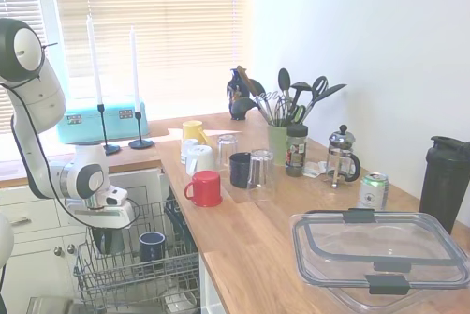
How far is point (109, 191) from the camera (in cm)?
103.8
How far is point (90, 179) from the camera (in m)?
0.92
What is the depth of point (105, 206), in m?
1.04
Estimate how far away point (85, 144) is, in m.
0.98
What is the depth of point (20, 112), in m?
0.79
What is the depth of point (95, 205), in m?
1.04
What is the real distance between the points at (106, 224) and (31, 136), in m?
0.36
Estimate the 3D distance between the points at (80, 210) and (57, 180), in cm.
18.8
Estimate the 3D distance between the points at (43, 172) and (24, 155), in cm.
6.7
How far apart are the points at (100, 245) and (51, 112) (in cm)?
49.0
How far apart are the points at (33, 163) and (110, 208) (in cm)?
25.2
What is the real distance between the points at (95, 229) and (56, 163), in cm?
25.3
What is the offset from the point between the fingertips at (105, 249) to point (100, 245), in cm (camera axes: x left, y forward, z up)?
1.1, -1.6, 1.8
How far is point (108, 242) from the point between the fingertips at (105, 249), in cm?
3.6
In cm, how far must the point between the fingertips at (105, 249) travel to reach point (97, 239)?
4.6
